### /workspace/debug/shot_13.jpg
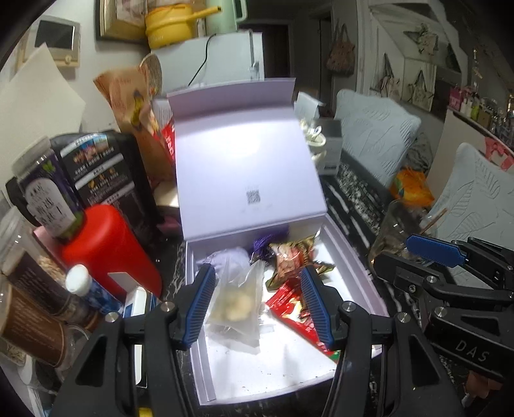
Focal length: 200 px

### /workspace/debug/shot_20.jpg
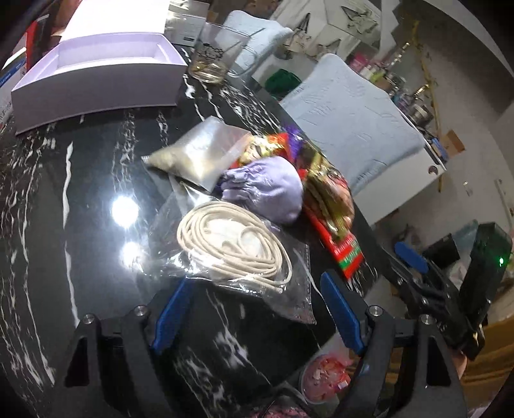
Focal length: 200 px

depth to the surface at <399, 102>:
113 centimeters
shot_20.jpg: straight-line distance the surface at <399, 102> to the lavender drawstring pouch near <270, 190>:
183 centimeters
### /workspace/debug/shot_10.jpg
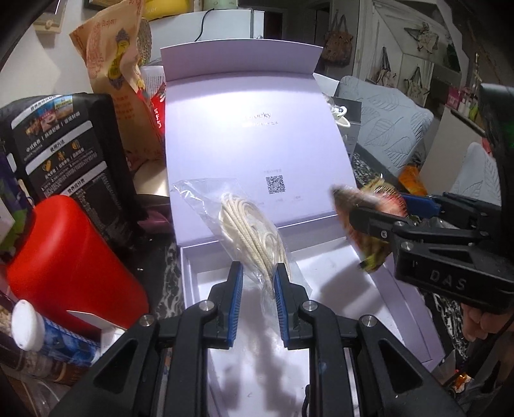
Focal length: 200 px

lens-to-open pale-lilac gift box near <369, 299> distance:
20 centimeters
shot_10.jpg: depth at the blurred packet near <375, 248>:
13 centimeters
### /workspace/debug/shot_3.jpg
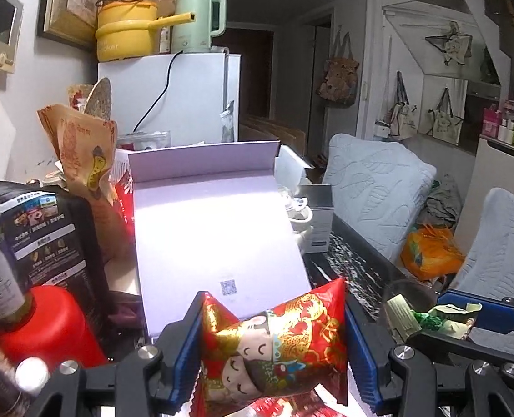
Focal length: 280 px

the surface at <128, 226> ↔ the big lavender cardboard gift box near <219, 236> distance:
14 centimeters
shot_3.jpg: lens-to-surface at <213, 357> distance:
9 centimeters
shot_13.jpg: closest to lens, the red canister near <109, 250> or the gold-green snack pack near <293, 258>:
the red canister
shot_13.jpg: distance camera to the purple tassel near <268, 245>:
28 centimeters
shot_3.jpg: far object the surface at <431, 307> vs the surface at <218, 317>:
the surface at <431, 307>
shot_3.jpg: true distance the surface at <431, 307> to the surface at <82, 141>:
48 centimeters
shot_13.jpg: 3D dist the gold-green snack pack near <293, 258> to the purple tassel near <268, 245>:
4 centimeters
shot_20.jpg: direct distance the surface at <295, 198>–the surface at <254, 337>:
11 centimeters
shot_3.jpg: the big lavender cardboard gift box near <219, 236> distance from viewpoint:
38 centimeters
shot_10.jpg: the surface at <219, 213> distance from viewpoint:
14 centimeters
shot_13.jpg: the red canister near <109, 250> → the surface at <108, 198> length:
11 centimeters
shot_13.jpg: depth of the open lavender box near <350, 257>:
25 centimeters
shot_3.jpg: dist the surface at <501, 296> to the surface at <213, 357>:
69 centimeters
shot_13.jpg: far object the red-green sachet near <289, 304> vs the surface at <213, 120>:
the surface at <213, 120>
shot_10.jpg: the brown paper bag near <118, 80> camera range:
12 centimeters
